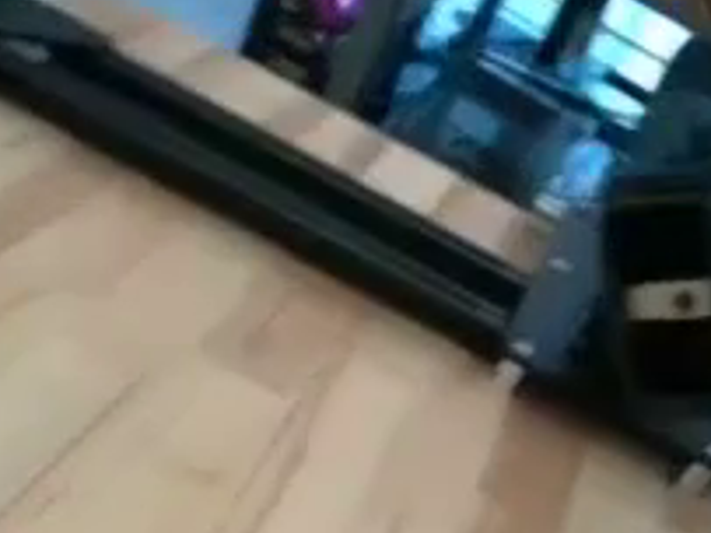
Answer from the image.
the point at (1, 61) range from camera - 0.598 m
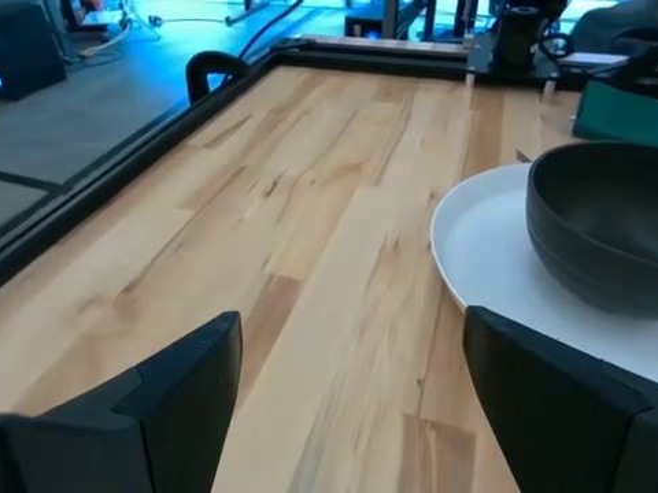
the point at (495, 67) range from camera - 0.650 m
